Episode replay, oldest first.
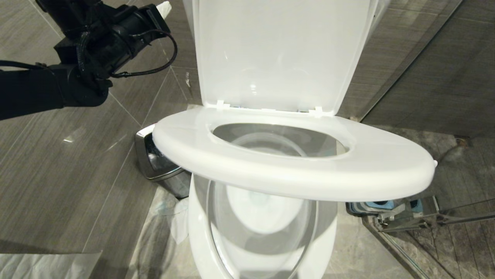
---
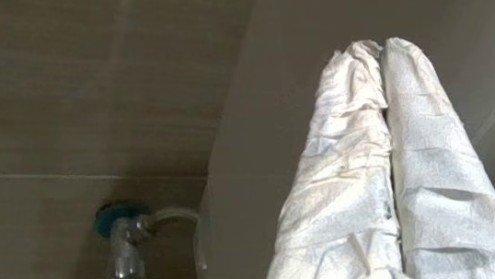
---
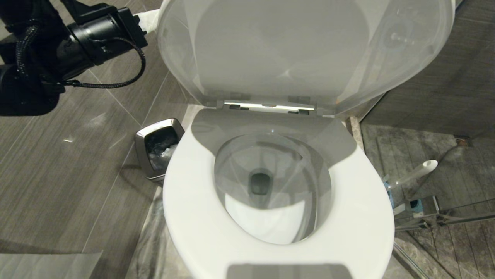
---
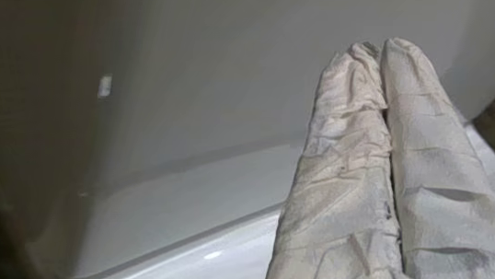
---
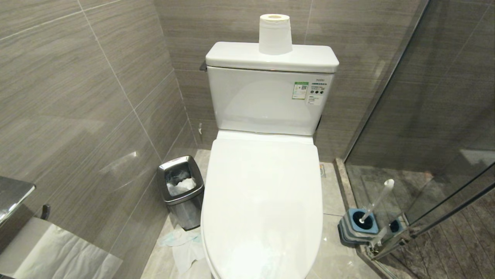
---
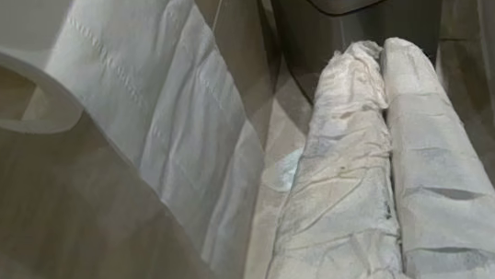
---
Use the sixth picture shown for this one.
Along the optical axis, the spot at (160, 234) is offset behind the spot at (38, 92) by 28.7 cm.
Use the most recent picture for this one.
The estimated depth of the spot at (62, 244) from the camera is 40.5 cm.
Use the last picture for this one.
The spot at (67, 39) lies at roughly 23.3 cm from the camera.
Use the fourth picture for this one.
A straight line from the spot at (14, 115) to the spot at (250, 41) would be 15.7 cm long.
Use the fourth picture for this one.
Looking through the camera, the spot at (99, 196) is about 28.7 cm away.
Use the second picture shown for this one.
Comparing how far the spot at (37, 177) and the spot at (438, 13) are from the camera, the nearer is the spot at (438, 13).
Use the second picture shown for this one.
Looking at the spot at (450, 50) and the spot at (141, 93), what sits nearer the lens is the spot at (450, 50).
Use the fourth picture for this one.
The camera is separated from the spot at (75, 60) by 24.0 cm.
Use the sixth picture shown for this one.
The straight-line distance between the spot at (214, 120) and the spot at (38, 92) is 12.4 cm.
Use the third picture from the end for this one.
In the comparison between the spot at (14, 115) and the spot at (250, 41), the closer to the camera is the spot at (250, 41).
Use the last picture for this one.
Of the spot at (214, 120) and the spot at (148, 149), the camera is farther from the spot at (214, 120).
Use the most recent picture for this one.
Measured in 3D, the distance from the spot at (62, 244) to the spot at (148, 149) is 14.6 cm.
